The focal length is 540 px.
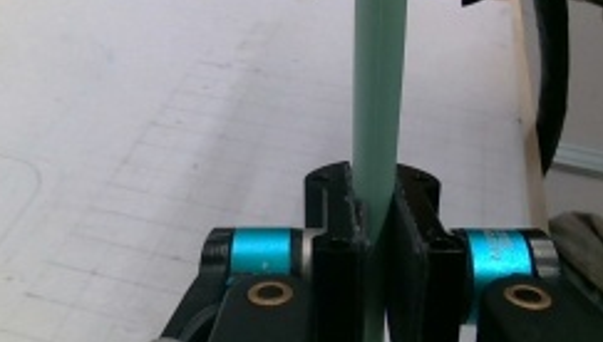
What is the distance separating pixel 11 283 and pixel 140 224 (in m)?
0.066

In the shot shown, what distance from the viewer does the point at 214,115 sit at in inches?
14.31

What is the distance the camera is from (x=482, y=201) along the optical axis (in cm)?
31.4

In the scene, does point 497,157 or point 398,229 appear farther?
point 497,157

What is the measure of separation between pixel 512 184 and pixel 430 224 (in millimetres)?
265

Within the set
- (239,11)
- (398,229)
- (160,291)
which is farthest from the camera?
(239,11)

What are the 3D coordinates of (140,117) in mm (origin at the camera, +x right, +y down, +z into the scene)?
(-106, -35, 359)

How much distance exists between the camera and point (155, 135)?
347mm

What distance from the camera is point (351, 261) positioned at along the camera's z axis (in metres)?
0.080

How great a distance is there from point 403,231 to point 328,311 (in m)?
0.017

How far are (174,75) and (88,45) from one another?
0.081 metres

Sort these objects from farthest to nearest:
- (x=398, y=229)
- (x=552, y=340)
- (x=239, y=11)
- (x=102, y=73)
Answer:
1. (x=239, y=11)
2. (x=102, y=73)
3. (x=398, y=229)
4. (x=552, y=340)

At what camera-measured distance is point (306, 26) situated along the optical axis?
46.1cm

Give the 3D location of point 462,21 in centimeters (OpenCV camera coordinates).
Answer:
(14.4, -13.4, 47.9)

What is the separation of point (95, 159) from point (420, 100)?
0.222 meters

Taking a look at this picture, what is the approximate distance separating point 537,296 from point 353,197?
0.117ft

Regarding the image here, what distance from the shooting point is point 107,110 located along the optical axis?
14.30 inches

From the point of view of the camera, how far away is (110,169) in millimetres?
321

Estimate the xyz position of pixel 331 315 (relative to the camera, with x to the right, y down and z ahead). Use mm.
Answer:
(5, 22, 82)

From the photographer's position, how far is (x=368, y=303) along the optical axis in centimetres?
9.6

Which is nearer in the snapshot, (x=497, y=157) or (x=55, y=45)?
(x=497, y=157)

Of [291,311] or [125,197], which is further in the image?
[125,197]

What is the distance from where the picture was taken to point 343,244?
0.269ft
